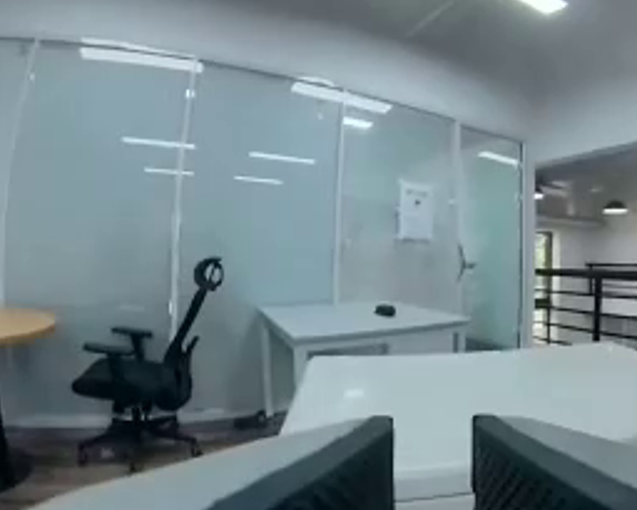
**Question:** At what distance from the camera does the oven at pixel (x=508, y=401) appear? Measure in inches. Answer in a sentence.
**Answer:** The oven at pixel (x=508, y=401) lies at roughly 11.1 inches from the camera.

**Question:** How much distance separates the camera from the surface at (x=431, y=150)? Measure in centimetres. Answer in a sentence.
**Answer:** The z-distance from the camera to the surface at (x=431, y=150) is 308.0 centimetres.

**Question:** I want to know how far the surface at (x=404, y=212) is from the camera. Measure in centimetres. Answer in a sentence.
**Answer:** The depth of the surface at (x=404, y=212) is 299.0 centimetres.

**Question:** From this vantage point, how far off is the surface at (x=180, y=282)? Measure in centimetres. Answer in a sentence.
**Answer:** From the viewpoint of this photo, the surface at (x=180, y=282) is 249.8 centimetres away.

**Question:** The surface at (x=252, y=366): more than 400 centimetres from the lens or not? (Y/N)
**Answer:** N.

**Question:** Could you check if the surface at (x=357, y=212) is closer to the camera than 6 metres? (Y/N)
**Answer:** Y.

